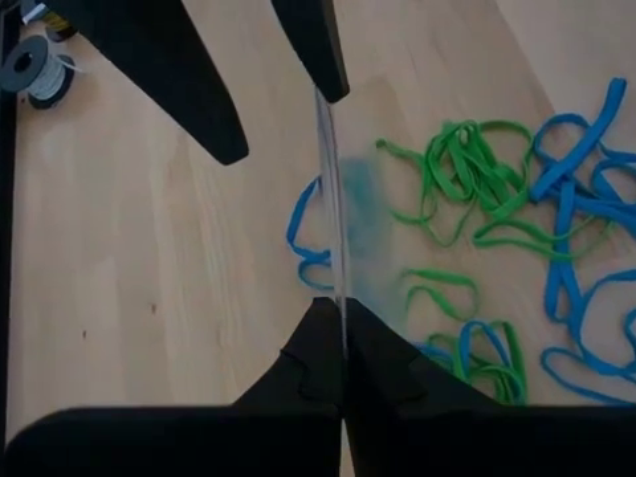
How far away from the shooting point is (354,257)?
0.286 metres

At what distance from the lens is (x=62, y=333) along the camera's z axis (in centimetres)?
35.3

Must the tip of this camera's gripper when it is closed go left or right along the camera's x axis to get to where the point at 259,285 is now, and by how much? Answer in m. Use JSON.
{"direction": "left", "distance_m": 0.049}

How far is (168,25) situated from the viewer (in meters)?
0.092

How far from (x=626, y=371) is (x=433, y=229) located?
12.3cm

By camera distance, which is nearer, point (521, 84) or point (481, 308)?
point (481, 308)

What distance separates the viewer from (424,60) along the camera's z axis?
1.017 ft

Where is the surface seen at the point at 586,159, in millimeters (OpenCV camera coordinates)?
(156, -46, 254)

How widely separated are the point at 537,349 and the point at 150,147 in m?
0.336

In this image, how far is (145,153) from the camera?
37.9 centimetres

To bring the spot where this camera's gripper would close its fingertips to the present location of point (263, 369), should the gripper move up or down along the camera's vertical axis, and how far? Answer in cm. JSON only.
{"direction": "down", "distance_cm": 6.7}

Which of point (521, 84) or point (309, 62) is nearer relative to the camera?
point (309, 62)

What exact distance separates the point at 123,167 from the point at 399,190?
9.90 inches

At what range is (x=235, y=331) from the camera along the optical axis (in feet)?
0.983

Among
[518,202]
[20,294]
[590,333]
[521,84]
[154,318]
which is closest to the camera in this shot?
[590,333]

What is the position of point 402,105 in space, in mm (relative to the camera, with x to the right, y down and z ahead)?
(59, -94, 306)

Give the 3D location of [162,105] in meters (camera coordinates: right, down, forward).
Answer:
(-0.033, -0.029, 0.091)

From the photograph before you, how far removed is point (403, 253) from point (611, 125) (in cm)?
14.2

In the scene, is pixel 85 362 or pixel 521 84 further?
pixel 85 362

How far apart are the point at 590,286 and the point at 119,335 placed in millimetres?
323

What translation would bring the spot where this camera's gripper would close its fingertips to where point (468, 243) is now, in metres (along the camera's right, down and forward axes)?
(0.085, -0.017, 0.154)

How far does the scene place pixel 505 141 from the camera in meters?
0.274

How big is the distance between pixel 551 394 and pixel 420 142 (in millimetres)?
170

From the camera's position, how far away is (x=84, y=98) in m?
0.431

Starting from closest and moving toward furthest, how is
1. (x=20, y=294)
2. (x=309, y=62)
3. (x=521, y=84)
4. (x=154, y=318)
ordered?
(x=309, y=62), (x=521, y=84), (x=154, y=318), (x=20, y=294)

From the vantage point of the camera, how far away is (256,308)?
29.9cm

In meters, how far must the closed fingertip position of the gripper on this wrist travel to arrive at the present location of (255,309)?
0.199
